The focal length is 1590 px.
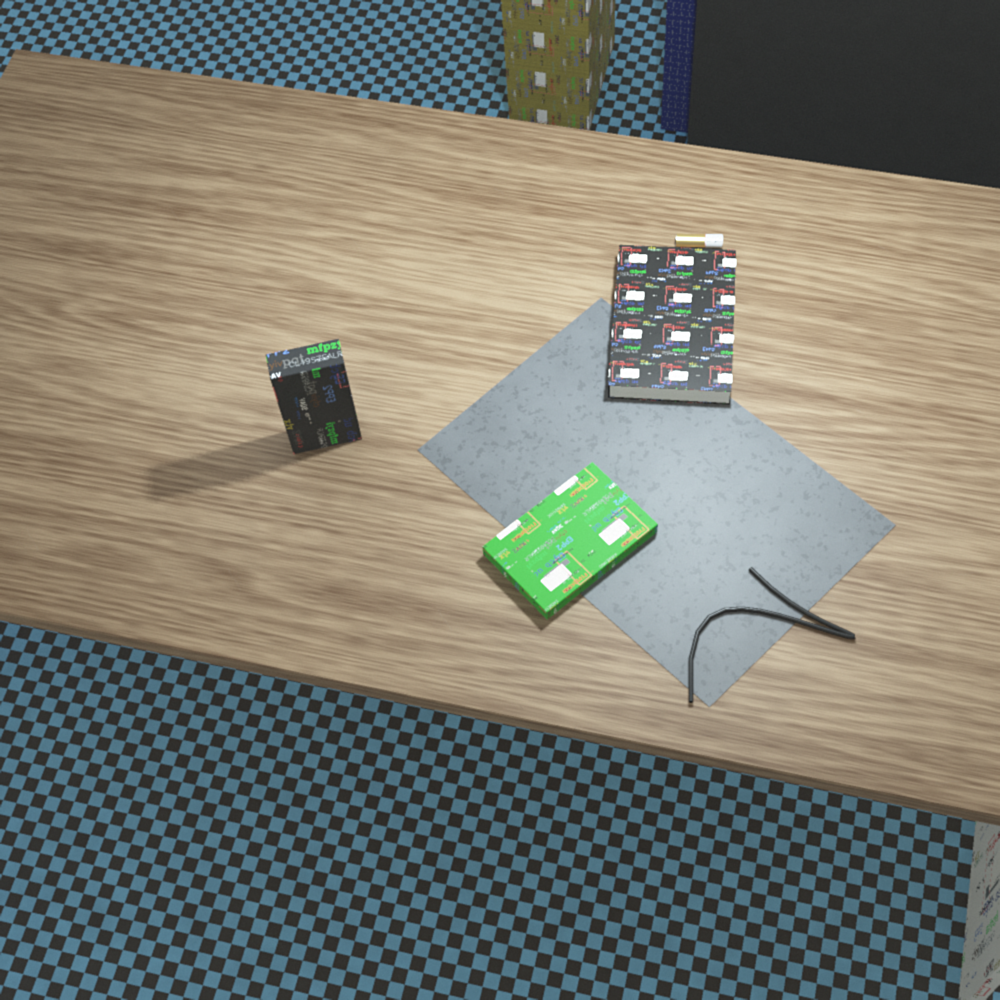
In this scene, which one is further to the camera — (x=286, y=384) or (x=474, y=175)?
(x=474, y=175)

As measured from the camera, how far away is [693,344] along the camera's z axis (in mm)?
2123

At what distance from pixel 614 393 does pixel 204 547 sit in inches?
22.63

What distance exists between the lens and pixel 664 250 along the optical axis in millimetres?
2205

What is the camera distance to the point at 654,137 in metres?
3.473

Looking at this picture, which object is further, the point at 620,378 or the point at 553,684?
the point at 620,378

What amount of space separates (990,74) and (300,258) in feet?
4.902

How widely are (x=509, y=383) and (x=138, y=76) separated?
0.830m

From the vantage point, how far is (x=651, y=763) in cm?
275.4

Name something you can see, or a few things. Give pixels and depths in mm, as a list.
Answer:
- battery (699, 240): 2230 mm

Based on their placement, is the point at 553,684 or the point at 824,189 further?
the point at 824,189

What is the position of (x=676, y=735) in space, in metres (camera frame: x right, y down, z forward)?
(0.209, 0.279, 1.881)

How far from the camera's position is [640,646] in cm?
194.0

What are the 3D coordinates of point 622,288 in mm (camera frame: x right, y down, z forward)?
(168, -290, 2176)

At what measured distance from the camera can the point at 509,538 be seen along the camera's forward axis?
2000 mm

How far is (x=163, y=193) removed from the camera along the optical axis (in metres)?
2.348

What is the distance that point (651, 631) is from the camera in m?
1.949

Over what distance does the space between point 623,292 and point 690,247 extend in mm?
144
